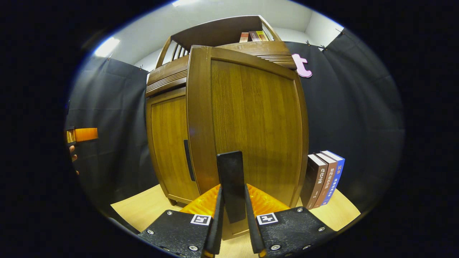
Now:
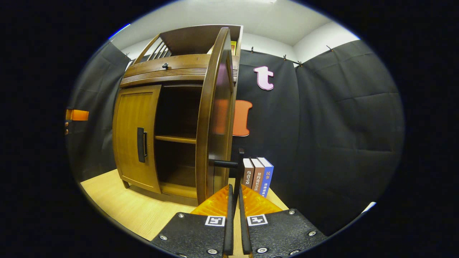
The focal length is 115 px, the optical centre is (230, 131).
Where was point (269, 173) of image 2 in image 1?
[340, 167]
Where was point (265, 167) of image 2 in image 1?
[337, 162]
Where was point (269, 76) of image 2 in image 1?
[304, 63]
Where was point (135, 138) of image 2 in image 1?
[181, 152]
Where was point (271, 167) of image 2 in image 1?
[342, 160]
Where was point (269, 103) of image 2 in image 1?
[313, 91]
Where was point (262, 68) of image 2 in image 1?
[294, 56]
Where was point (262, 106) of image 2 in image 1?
[309, 95]
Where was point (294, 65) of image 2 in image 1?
[320, 49]
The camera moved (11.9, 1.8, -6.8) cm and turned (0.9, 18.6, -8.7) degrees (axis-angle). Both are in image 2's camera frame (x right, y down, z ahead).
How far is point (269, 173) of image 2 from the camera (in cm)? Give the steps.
In image 1: (340, 167)
Lens distortion: too large to triangulate
Depth by eye: about 43.1 cm
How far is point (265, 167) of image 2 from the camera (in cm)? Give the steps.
In image 1: (337, 162)
Lens distortion: too large to triangulate
Depth by eye: about 42.8 cm
